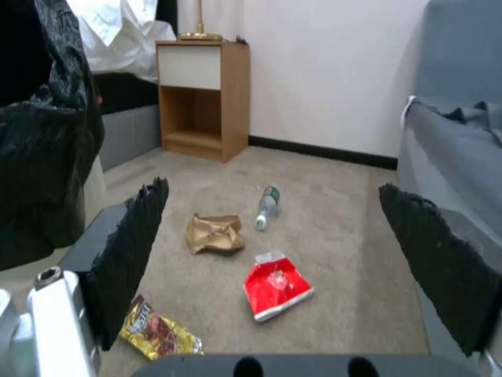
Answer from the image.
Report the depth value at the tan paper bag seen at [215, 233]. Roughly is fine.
Looks like 28 in.

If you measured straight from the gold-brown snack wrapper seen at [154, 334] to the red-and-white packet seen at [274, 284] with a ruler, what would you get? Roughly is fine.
The distance is about 10 in.

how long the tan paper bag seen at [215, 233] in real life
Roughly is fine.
I make the tan paper bag seen at [215, 233] about 6 in.

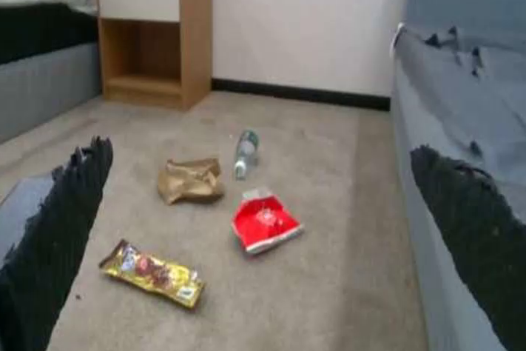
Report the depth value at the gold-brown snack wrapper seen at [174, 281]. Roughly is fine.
Looks like 26 in.

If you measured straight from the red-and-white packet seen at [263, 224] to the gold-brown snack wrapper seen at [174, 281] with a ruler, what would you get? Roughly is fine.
The distance is about 9 in.

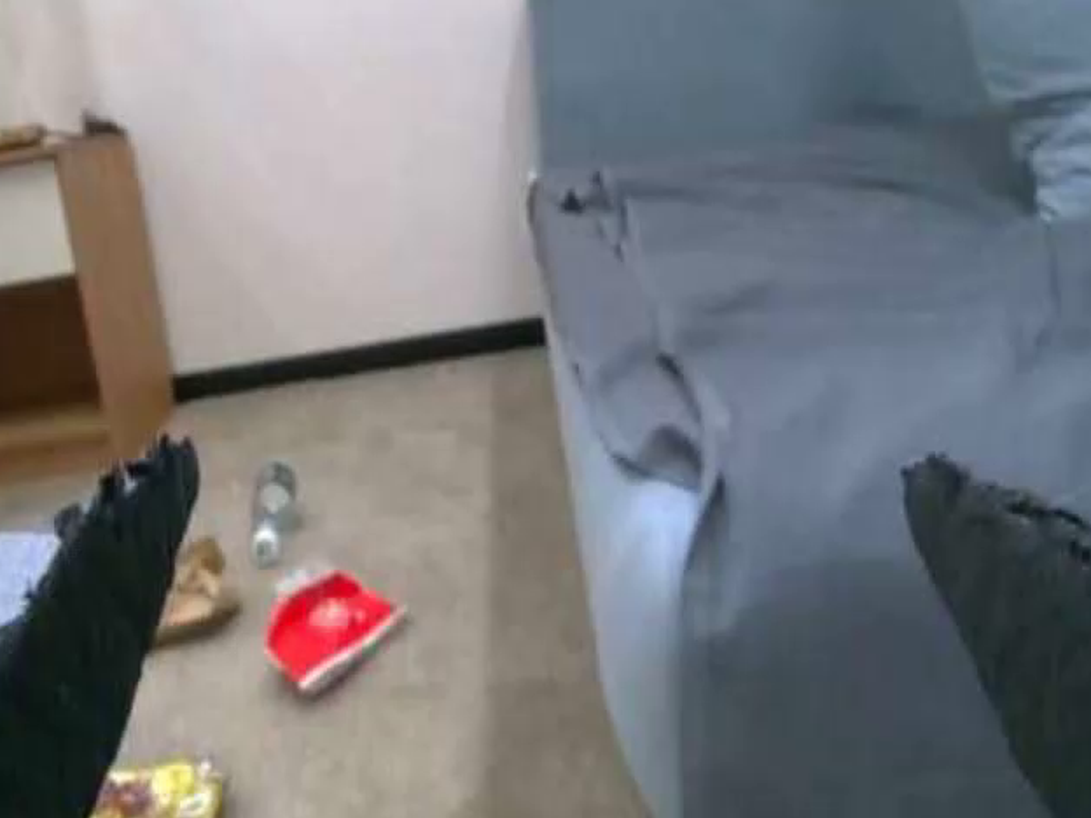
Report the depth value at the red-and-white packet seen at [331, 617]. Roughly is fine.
Looks like 37 in.

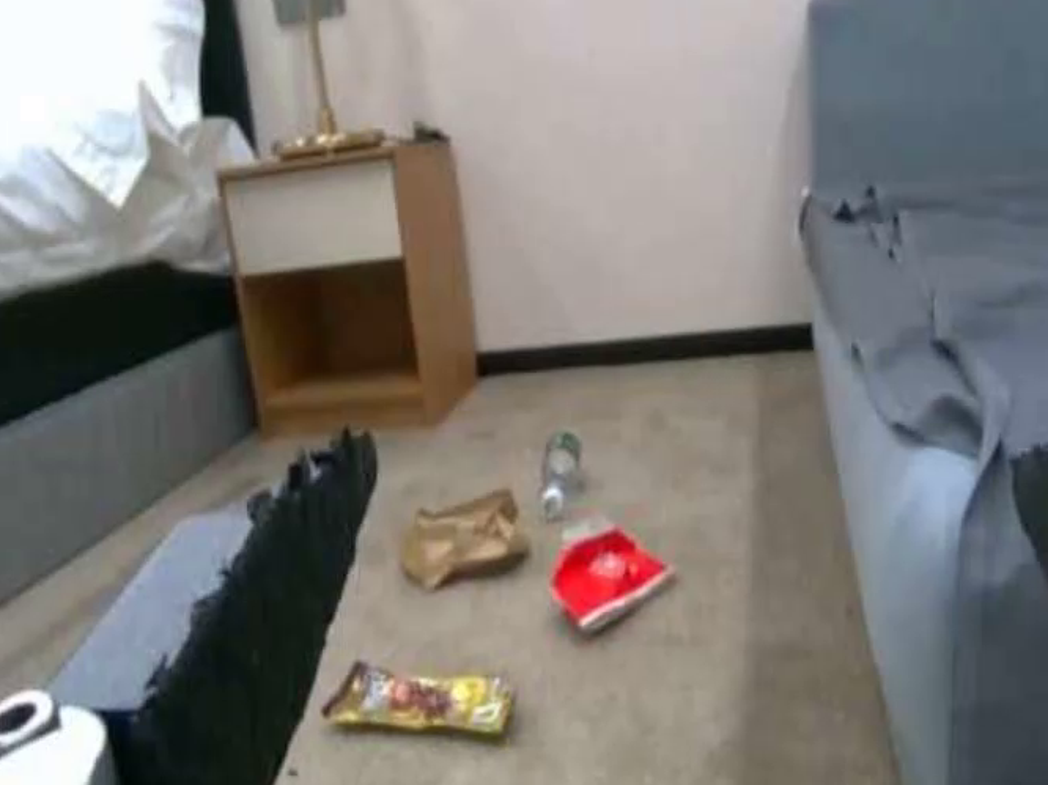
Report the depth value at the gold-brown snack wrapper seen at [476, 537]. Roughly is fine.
Looks like 41 in.

